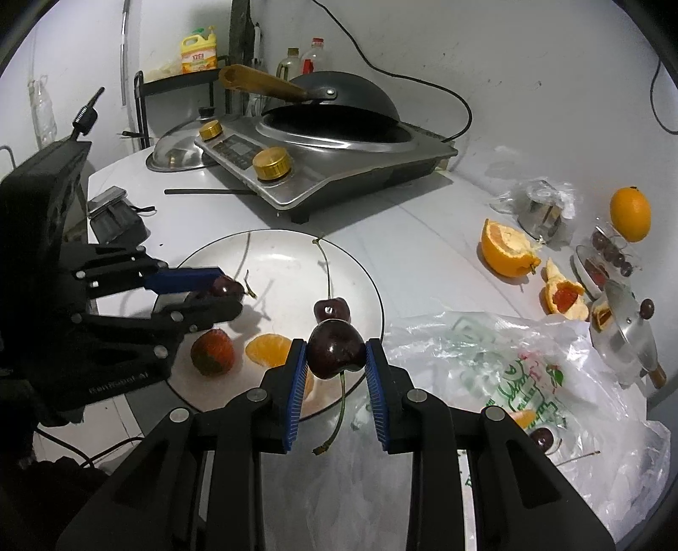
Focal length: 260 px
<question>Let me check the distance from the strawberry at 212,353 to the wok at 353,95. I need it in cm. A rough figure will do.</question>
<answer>45</answer>
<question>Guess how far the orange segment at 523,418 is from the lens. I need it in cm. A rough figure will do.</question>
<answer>14</answer>
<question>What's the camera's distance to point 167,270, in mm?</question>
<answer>153</answer>
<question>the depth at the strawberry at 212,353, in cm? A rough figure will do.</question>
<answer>15</answer>
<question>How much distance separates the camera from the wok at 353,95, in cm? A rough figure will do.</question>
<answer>38</answer>
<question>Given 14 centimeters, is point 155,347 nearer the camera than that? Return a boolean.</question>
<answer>true</answer>
